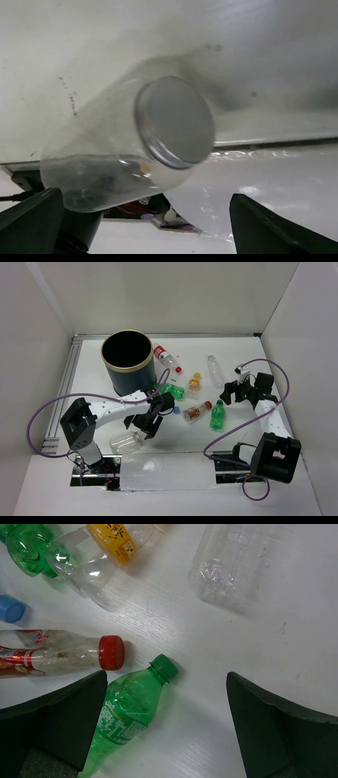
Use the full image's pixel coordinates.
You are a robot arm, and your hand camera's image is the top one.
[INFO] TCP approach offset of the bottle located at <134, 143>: 3.3 cm
